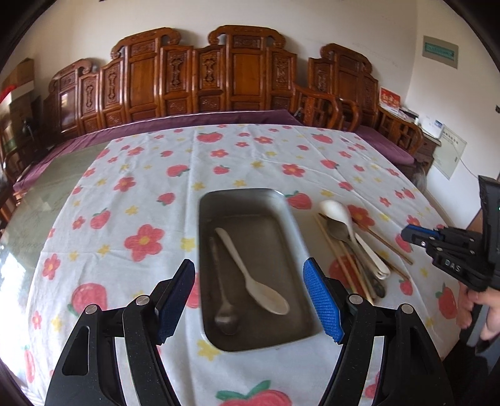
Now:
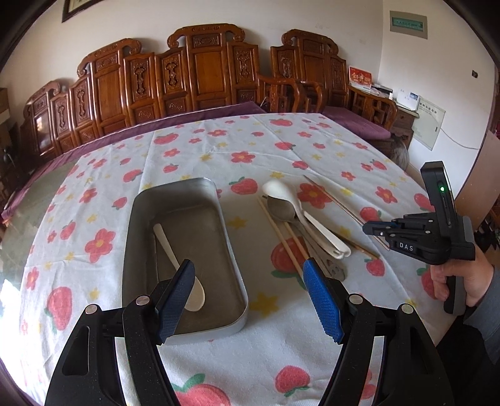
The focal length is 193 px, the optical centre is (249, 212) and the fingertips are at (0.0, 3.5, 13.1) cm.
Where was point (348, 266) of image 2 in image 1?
[388, 286]
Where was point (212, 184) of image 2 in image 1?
[281, 196]
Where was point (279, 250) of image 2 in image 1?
[335, 266]
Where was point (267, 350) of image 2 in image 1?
[326, 356]
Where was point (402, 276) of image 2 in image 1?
[424, 296]
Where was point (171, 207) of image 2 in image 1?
[230, 212]
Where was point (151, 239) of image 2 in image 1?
[210, 244]
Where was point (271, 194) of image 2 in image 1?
[330, 215]
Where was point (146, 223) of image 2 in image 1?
[202, 226]
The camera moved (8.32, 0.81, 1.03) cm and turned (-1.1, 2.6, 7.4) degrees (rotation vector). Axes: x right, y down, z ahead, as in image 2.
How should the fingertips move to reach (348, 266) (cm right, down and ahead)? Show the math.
Match in image 1: (388, 286)
Lens distortion: too large to triangulate
Depth by eye ~ 23.0 cm
Right of the camera ~ 13.5 cm
Down from the camera ~ 7.4 cm
Offset = (right, down, depth) - fingertips = (13.5, 7.4, 23.0) - (0.0, 3.5, 13.1) = (13.5, 3.9, 9.9) cm
Would the fingertips close on that exact spot? no
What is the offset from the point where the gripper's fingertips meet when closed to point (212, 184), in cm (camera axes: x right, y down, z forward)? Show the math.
Match in image 1: (281, 196)
Lens distortion: small
Corrected for the turn = (281, 196) rotated by (1.1, -2.6, -7.4) degrees = (270, 189)
Disparity in x = 270 - 212 = 58 px
Pixels from centre = 270 - 249 = 21 px
Depth = (focal length * move right - pixels from centre * move ahead) / disparity = (193 * 8.32 - 21 * 1.03) / 58 = (1605.76 - 21.63) / 58 = 1584.13 / 58 = 27.3 cm
Right of the camera ~ -5.4 cm
Down from the camera ~ -4.1 cm
Offset = (right, down, depth) - fingertips = (-5.4, -4.1, 27.3) - (0.0, 3.5, 13.1) = (-5.4, -7.6, 14.2) cm
Would the fingertips close on that exact spot? no
